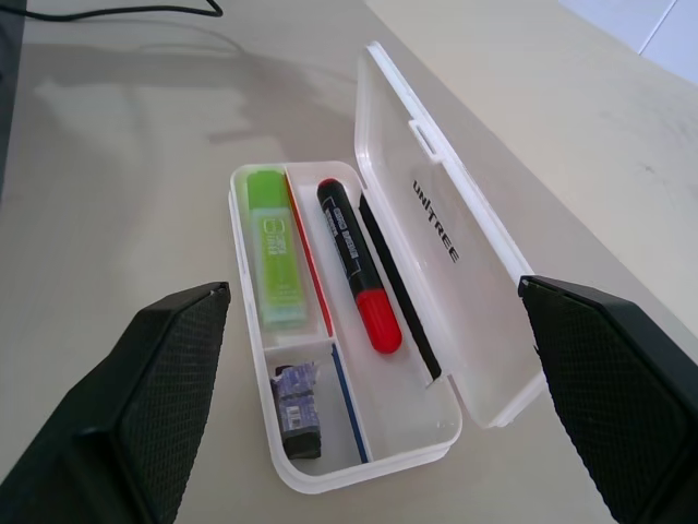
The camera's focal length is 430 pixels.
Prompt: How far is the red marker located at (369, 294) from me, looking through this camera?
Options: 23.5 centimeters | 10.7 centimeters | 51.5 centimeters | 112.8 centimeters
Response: 23.5 centimeters

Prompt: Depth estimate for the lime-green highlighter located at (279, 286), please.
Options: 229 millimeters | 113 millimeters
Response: 229 millimeters

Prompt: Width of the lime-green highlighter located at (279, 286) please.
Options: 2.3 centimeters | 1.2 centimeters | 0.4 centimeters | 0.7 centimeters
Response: 2.3 centimeters

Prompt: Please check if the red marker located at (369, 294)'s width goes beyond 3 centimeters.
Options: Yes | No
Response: No

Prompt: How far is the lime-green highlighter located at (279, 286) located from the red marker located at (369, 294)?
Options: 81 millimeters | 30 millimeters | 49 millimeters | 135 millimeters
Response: 49 millimeters

